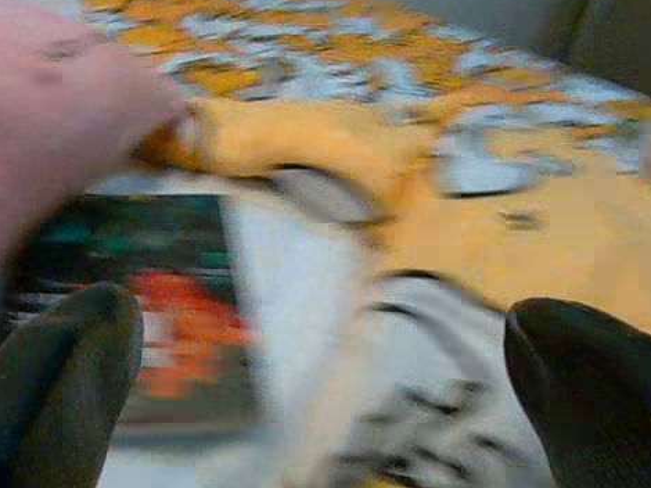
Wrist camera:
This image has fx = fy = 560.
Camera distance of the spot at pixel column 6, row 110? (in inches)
10.5 inches
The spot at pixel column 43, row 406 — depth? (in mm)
62 millimetres
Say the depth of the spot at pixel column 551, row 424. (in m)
0.091 metres
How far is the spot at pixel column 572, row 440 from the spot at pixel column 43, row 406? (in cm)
7.4 centimetres
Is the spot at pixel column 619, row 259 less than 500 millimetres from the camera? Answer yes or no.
Yes
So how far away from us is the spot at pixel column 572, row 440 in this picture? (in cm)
8.5 centimetres
